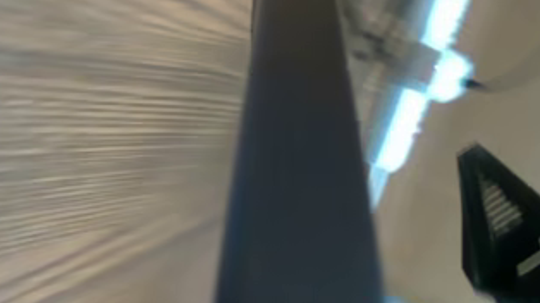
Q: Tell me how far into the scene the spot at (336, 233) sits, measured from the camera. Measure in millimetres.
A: 58mm.
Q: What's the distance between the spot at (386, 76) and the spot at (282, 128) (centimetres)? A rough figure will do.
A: 53cm.
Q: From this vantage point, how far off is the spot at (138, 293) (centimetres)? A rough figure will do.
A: 34cm.
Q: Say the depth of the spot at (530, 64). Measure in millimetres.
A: 920mm.
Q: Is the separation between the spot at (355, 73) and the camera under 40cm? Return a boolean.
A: False
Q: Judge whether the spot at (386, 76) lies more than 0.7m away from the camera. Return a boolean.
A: False
